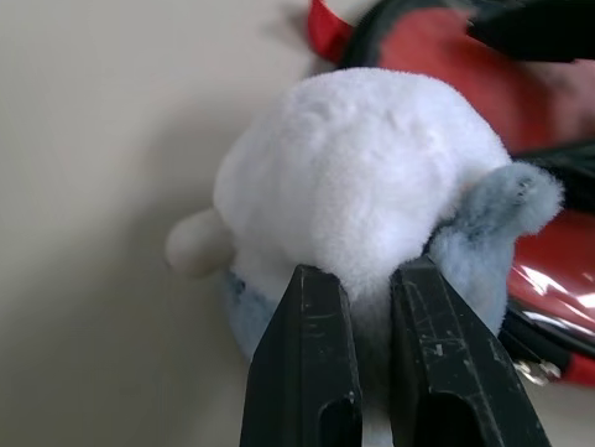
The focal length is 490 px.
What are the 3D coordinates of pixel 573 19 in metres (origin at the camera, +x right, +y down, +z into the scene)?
(0.106, -0.078, 0.179)

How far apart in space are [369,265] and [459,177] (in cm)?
2.8

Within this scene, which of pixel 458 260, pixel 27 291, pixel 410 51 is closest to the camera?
pixel 458 260

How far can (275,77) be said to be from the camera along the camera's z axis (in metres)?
0.169

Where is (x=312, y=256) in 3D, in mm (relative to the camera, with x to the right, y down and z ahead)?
(3, 6, 86)

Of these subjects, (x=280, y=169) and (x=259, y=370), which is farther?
(x=280, y=169)

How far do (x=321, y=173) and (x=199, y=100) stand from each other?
0.260ft

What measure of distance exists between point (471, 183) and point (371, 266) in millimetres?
30

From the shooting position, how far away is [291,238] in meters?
0.092

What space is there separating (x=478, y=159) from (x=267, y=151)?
4.3 centimetres

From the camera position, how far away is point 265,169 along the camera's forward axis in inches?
4.02

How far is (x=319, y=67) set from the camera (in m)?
0.178

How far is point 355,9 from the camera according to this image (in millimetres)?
198

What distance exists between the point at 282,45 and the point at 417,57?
0.171 feet

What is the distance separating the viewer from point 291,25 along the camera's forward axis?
18.1cm

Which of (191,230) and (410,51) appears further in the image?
(410,51)

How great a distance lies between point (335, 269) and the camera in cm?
8.2

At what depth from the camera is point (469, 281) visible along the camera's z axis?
3.52 inches

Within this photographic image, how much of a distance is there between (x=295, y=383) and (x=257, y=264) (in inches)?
1.80

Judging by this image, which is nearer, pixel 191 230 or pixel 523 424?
pixel 523 424

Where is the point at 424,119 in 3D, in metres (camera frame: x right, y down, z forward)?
(0.025, -0.021, 0.096)

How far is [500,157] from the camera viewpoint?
0.103 metres

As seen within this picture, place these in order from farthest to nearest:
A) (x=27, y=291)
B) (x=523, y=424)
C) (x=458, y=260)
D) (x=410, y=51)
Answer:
(x=410, y=51), (x=27, y=291), (x=458, y=260), (x=523, y=424)
